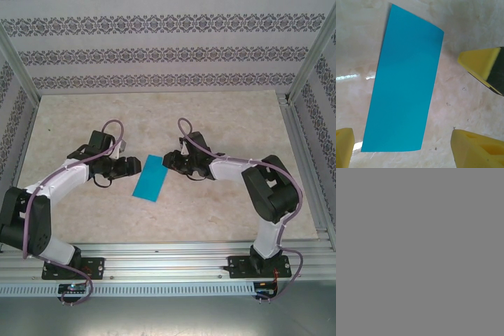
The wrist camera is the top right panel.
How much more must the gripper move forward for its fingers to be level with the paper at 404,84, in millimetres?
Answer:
108 millimetres ahead.
